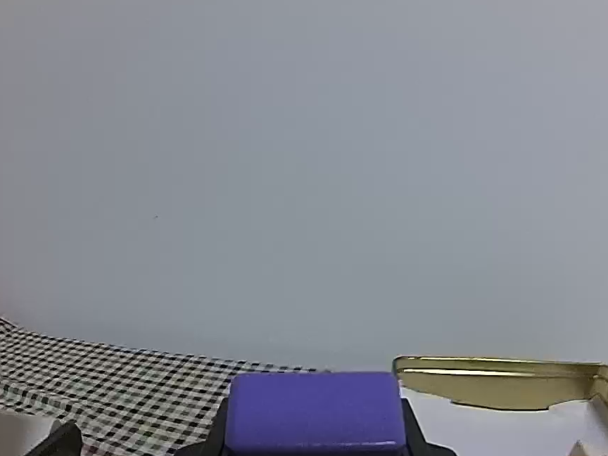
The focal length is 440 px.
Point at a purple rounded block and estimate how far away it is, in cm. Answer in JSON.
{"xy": [300, 434], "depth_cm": 8.7}
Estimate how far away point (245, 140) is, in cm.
38.2
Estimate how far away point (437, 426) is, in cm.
32.1
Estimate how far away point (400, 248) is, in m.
0.393
